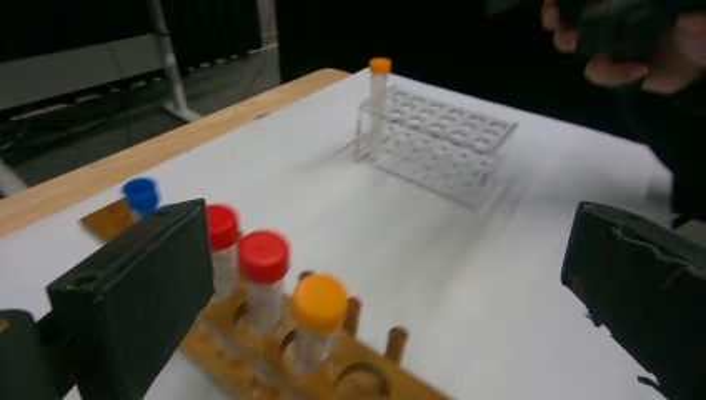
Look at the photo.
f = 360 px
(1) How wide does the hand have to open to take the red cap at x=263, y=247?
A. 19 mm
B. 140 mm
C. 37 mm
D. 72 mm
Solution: A
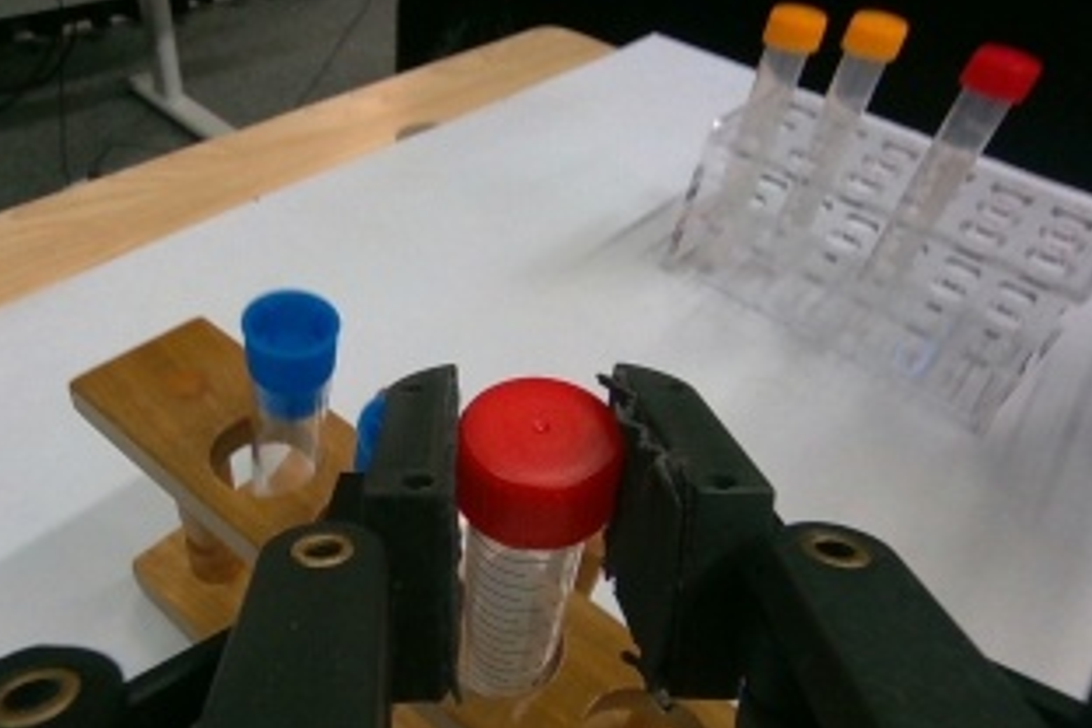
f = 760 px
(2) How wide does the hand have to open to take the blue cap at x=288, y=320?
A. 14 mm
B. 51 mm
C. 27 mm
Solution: A
